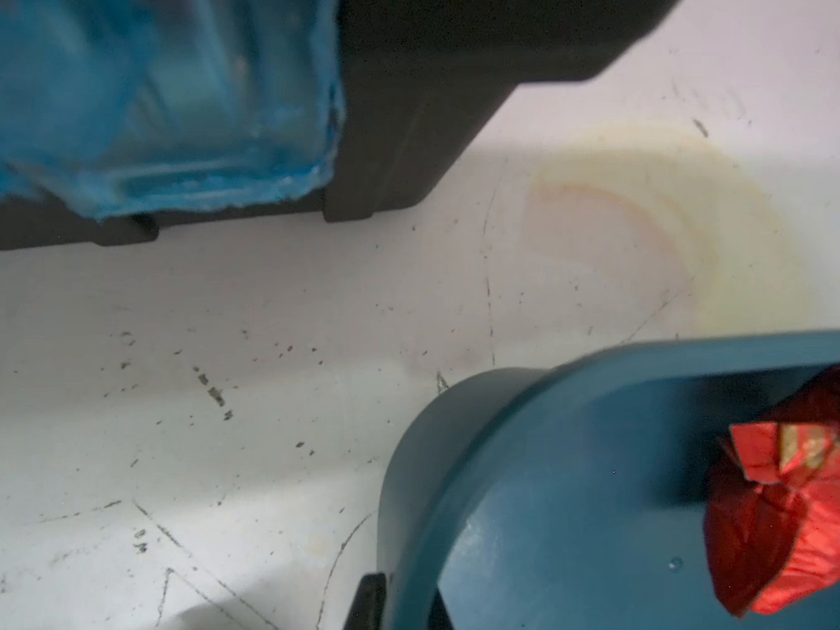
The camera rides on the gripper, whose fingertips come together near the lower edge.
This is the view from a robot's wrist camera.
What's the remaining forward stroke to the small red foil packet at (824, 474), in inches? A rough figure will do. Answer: 1
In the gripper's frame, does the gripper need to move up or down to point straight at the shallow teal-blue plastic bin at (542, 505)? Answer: down
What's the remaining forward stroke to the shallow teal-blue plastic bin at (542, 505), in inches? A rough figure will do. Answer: 2
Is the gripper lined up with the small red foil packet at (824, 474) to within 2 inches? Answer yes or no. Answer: no
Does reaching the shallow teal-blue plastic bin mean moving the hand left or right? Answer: right
